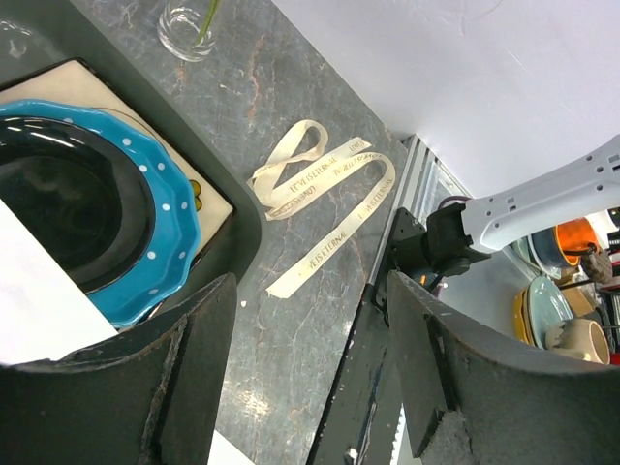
1. please estimate depth for the spot at pixel (x=204, y=299)
(a) 112 millimeters
(b) 208 millimeters
(c) 60 millimeters
(d) 389 millimeters
(a) 112 millimeters
2. Which object lies further away from the lens, the spot at pixel (x=531, y=115) or the spot at pixel (x=84, y=266)?
(a) the spot at pixel (x=84, y=266)
(b) the spot at pixel (x=531, y=115)
(b) the spot at pixel (x=531, y=115)
3. Compute the depth of the spot at pixel (x=300, y=131) in camera coordinates.
(a) 279 millimeters
(b) 567 millimeters
(c) 137 millimeters
(d) 67 millimeters
(b) 567 millimeters
4. I'm wondering how far the spot at pixel (x=84, y=266) is from the spot at pixel (x=300, y=131).
(a) 83 millimeters
(b) 39 millimeters
(c) 175 millimeters
(d) 370 millimeters
(d) 370 millimeters
5. Would you say the spot at pixel (x=460, y=110) sits under 1000 millimeters away from the camera?
(a) No
(b) Yes
(b) Yes
6. Please tell me the depth of the spot at pixel (x=369, y=259) as seen from the camera.
(a) 577 millimeters
(b) 355 millimeters
(a) 577 millimeters
